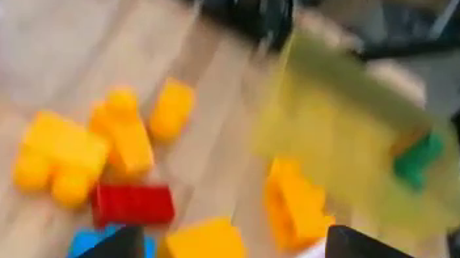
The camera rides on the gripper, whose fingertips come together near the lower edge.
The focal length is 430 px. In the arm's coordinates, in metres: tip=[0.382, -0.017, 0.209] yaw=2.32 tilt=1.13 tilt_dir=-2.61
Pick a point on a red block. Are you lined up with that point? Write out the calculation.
Red block: at (125, 203)
Where the gripper would land if lowered vertically: below the image
Gap right in the image ~ 0.004 m
Gap up in the image ~ 0.150 m
Image right, in the arm's axes = (cos(yaw), sin(yaw)) = (cos(2.32), sin(2.32)) = (-0.681, 0.732)
Image up, in the arm's axes = (-sin(yaw), cos(yaw)) = (-0.732, -0.681)
Move = gap right * image right + gap up * image up = 0.004 * (-0.681, 0.732) + 0.150 * (-0.732, -0.681) = (-0.113, -0.099) m
Target = tip + move = (0.382, -0.017) + (-0.113, -0.099) = (0.269, -0.116) m
Distance to move = sqrt((-0.113)**2 + (-0.099)**2) = 0.150 m
Lined up (within 0.02 m)? 0.150 >= 0.02, so no
